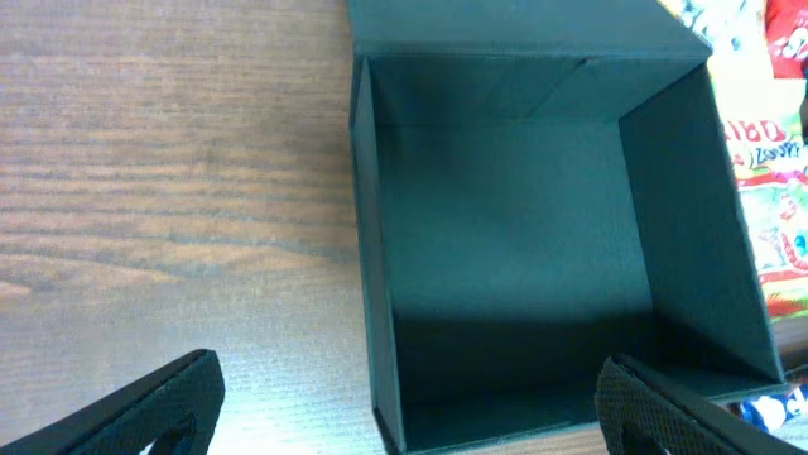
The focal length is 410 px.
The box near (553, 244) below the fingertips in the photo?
no

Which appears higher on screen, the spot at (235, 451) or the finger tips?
the finger tips

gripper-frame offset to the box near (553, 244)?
9.9 centimeters right, 5.8 centimeters down and 17.1 centimeters forward

